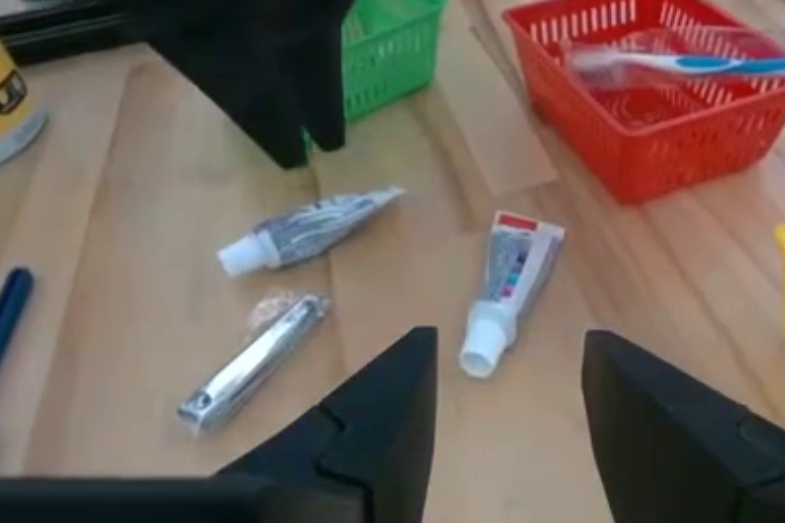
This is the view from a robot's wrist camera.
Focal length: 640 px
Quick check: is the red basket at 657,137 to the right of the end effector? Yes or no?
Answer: yes
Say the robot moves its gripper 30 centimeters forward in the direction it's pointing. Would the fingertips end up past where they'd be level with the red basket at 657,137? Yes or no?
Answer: yes
